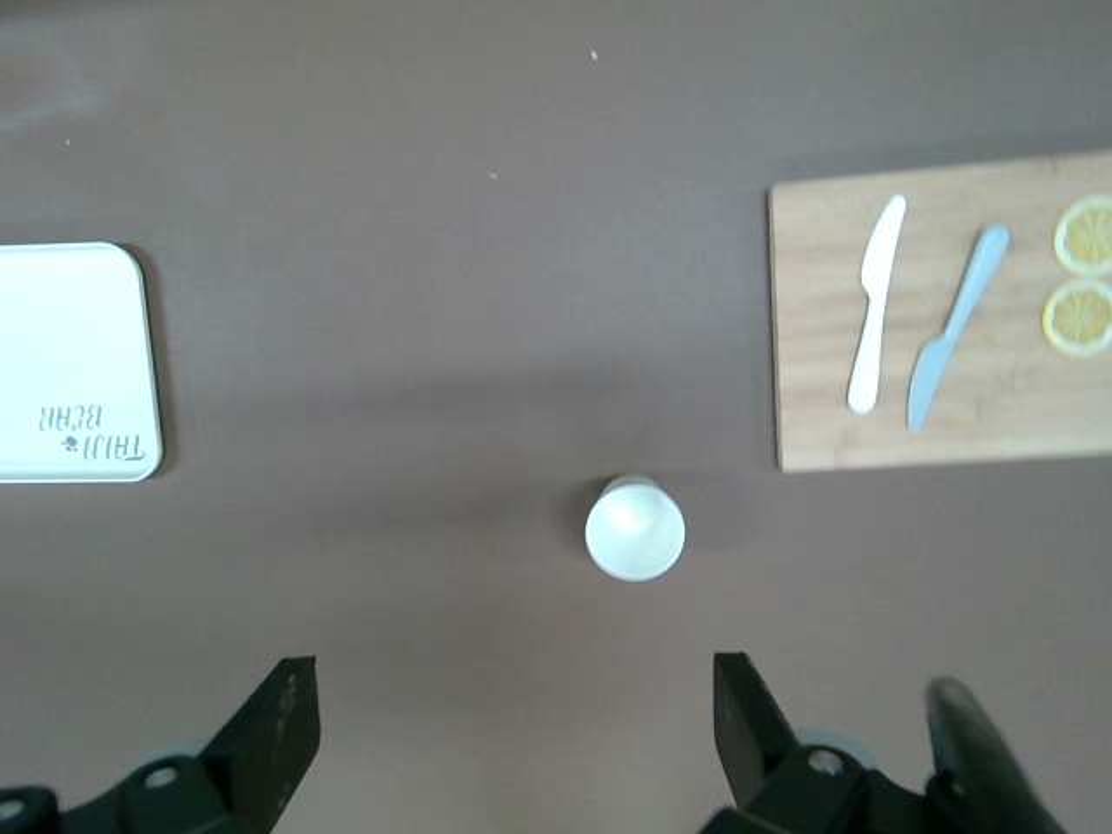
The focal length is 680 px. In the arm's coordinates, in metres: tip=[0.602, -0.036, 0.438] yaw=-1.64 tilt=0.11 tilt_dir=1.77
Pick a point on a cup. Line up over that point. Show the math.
Cup: pixel (635, 522)
Where the gripper would land: (594, 416)
Error right in the image ≈ 0.035 m
Error up in the image ≈ -0.081 m
Image right, in the arm's axes = (cos(yaw), sin(yaw)) = (cos(-1.64), sin(-1.64)) = (-0.069, -0.998)
Image up, in the arm's axes = (-sin(yaw), cos(yaw)) = (0.998, -0.069)
Move = error right × image right + error up × image up = 0.035 × (-0.069, -0.998) + (-0.081) × (0.998, -0.069) = (-0.083, -0.029) m
New position = tip + move = (0.602, -0.036) + (-0.083, -0.029) = (0.519, -0.065) m
Length of the move = √((-0.083)² + (-0.029)²) = 0.088 m
Lined up already (within 0.02 m)? 0.088 ≥ 0.02, so no
